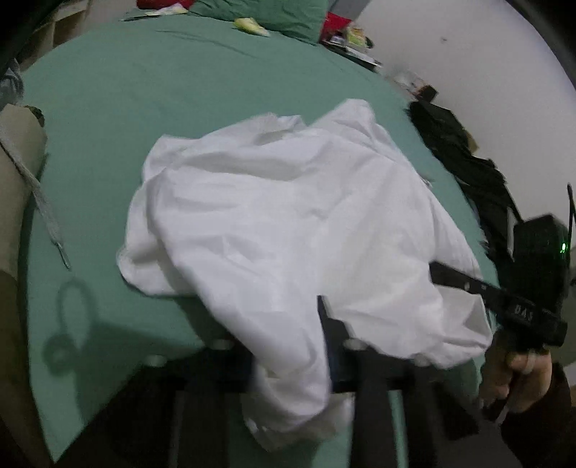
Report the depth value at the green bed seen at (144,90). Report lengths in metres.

0.128

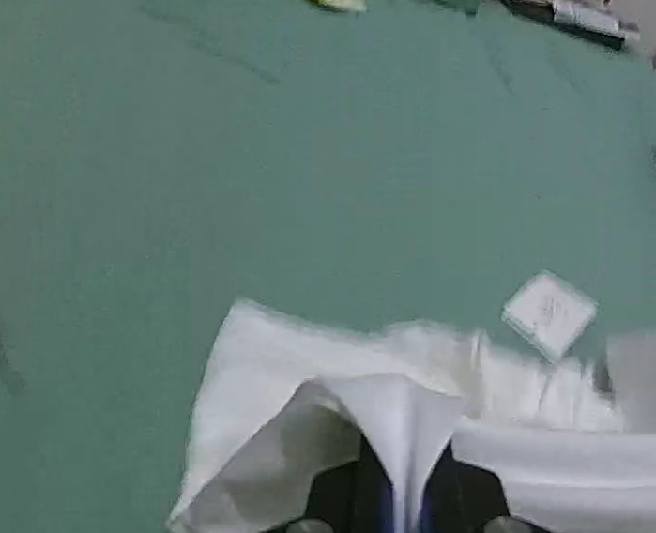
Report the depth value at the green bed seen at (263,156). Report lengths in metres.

0.583

